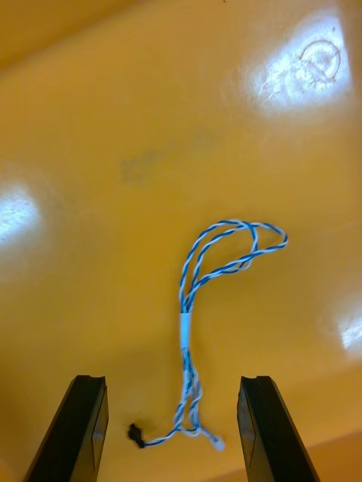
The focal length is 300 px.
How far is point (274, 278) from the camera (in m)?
0.16
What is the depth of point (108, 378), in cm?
17.7
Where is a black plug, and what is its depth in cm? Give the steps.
Position in the image: (136, 434)
Edge pixels: (128, 427), (145, 443)
Apparent size = sqrt((145 - 128)^2 + (443 - 427)^2) = 23 px
Real size: about 1.5 cm
Distance = focal length * real size / apparent size = 300 * 1.5 / 23 = 19.6 cm
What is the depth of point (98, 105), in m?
0.14
